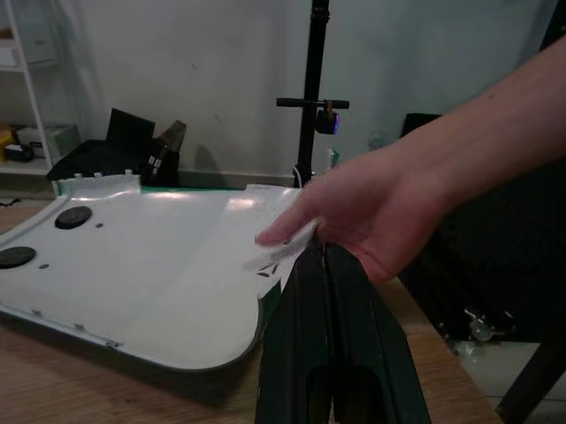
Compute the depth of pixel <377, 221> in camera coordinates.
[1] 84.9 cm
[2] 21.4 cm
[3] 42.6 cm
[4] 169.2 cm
[2] 21.4 cm
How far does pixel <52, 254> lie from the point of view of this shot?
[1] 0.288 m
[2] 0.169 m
[1] 0.288 m
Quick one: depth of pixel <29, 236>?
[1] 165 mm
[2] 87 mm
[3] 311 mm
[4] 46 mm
[3] 311 mm
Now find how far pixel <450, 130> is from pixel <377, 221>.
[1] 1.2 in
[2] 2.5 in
[2] 2.5 in
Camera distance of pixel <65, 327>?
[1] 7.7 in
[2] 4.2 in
[1] 7.7 in
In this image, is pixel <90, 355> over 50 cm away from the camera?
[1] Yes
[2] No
[2] No
